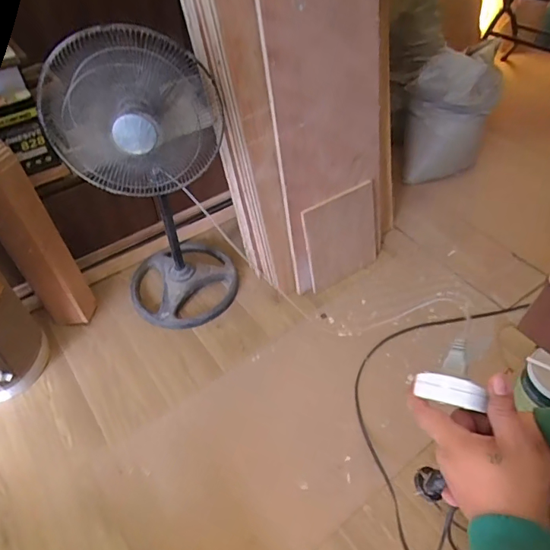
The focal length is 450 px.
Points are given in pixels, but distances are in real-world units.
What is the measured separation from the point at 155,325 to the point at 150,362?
136mm

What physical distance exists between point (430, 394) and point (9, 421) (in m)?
1.347

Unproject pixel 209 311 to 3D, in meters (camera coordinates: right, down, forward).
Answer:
(-0.236, 0.130, 1.604)

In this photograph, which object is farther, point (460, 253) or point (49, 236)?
point (460, 253)

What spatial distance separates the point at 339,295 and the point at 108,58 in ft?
3.301

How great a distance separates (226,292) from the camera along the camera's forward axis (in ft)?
5.339

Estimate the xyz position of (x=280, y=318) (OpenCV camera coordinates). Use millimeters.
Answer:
(20, 157, 1602)

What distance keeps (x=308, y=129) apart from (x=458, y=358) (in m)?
1.044

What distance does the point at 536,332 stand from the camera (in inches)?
32.41

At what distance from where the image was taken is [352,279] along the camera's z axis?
1600 millimetres

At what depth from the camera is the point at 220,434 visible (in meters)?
1.263

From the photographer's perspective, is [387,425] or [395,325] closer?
[387,425]

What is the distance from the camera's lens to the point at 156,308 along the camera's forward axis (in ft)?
5.338

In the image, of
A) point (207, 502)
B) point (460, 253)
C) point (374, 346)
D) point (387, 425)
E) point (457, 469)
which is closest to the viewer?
point (457, 469)

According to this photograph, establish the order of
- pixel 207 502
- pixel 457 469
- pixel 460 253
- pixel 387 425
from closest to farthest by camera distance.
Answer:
pixel 457 469 < pixel 207 502 < pixel 387 425 < pixel 460 253

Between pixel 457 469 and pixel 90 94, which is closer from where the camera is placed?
pixel 457 469

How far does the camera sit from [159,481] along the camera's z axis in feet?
3.832

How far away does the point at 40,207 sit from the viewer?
4.471ft

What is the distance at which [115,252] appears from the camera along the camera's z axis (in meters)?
1.688

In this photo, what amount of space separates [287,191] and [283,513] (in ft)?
2.965

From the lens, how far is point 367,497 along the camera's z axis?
46.43 inches

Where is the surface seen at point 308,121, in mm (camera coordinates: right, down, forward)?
(98, -444, 1295)

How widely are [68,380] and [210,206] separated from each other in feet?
2.713
